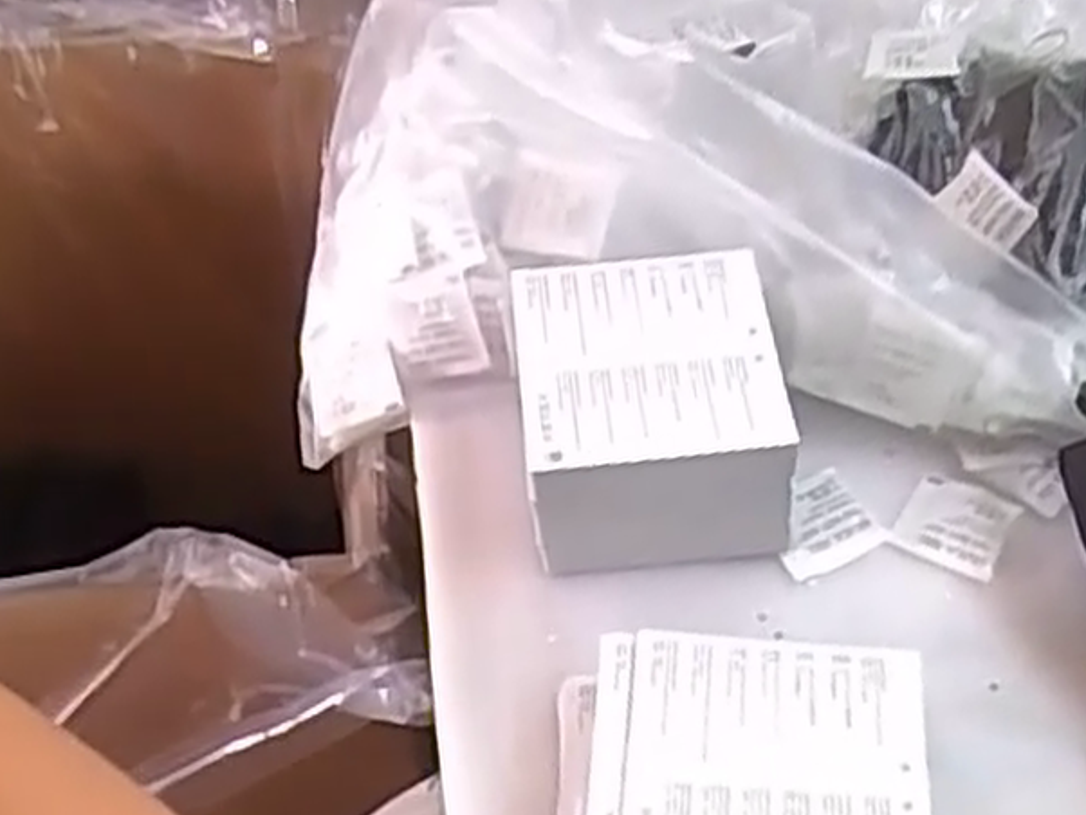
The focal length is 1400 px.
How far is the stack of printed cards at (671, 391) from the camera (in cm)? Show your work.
Edge pixels: (653, 258), (653, 568)
Actual span ≈ 11.3 cm
Span in the image = 568 - 258 = 310 px
Depth = focal length · actual span / span in the image = 1400 · 11.3 / 310 = 51.0 cm
